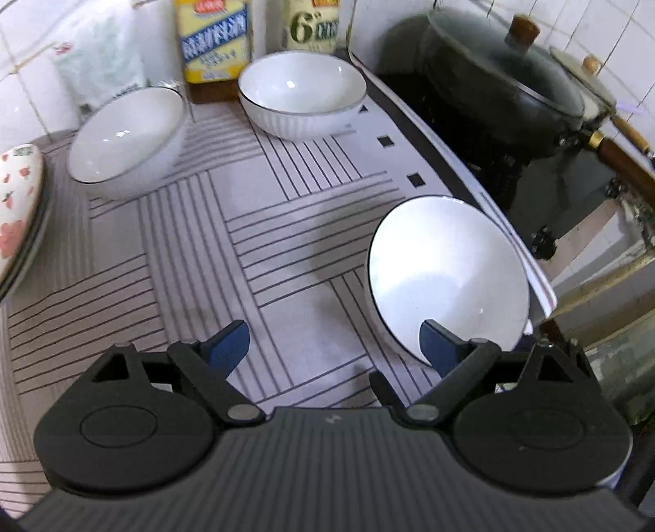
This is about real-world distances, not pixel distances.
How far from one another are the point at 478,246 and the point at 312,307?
4.55 inches

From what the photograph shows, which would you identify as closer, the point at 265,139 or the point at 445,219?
the point at 445,219

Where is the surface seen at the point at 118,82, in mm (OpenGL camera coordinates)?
(-221, 189, -217)

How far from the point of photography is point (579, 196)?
0.37 meters

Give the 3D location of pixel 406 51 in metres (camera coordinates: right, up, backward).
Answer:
(0.119, 0.340, -0.393)

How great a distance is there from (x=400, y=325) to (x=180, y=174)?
0.21 metres

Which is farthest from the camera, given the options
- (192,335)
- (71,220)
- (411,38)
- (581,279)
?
(581,279)

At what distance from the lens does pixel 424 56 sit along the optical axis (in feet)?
0.99

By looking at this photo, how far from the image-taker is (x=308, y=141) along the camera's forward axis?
26.4 cm

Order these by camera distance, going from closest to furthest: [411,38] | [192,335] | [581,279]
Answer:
1. [192,335]
2. [411,38]
3. [581,279]

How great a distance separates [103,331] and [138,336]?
3.1 cm

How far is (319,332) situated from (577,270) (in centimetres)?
94.8

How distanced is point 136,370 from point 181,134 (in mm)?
202

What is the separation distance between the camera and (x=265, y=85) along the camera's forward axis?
256mm

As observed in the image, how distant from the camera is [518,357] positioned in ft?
0.25

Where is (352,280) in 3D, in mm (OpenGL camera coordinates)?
(13, -11, -203)

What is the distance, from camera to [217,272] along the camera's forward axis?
0.640ft

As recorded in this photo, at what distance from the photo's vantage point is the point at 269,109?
208 millimetres

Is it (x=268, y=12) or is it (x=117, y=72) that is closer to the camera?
(x=117, y=72)

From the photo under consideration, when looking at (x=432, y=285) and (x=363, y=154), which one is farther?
(x=363, y=154)

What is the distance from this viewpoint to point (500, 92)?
0.811 ft

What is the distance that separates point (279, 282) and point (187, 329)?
0.220 ft

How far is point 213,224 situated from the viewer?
0.21 metres
